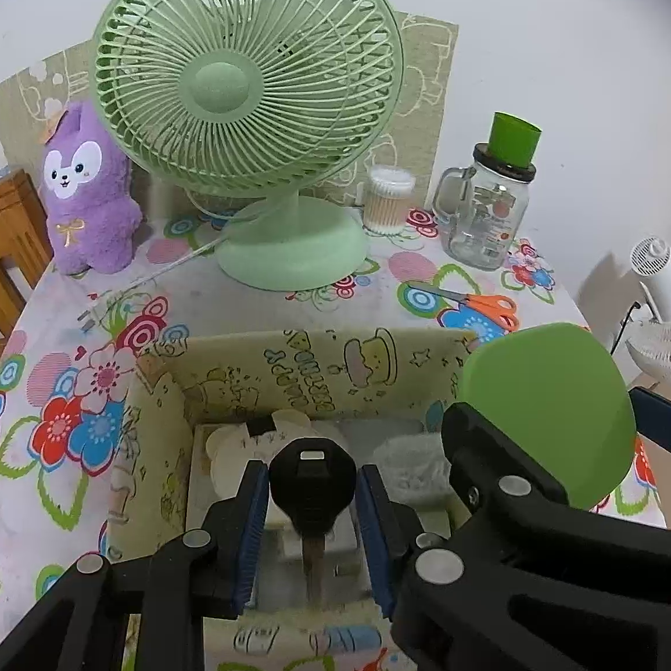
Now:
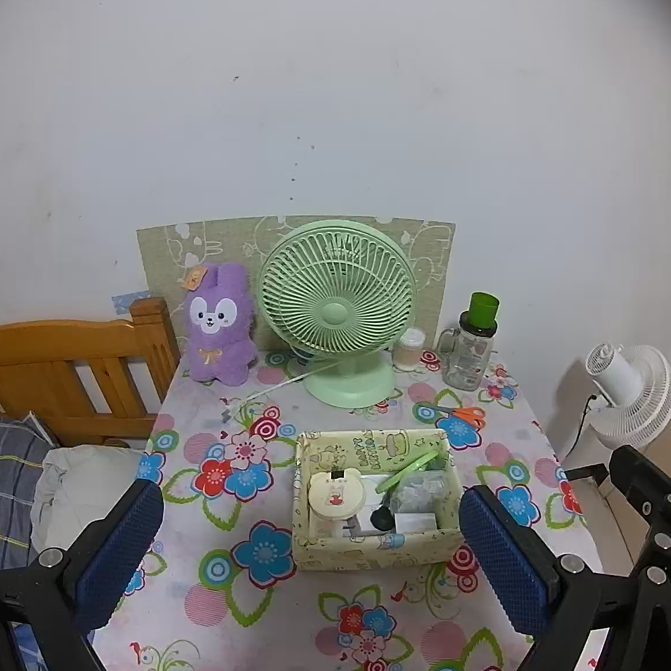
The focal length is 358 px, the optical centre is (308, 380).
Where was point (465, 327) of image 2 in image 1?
[484, 161]
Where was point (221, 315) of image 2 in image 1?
[79, 167]
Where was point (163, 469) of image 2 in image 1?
[0, 419]
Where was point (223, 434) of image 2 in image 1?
[80, 352]
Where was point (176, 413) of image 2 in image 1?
[32, 328]
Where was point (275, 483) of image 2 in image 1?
hidden
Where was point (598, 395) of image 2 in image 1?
[643, 305]
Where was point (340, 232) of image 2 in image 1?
out of view
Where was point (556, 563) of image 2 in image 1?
on the gripper
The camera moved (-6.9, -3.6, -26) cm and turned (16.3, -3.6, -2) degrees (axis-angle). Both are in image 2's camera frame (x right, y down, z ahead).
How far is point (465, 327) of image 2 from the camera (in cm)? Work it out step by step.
Same point in image 1: (484, 161)
Lens distortion: too large to triangulate
Depth ≈ 57.6 cm
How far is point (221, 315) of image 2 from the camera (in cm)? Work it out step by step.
Same point in image 1: (79, 167)
Lens distortion: too large to triangulate
Depth ≈ 60.9 cm
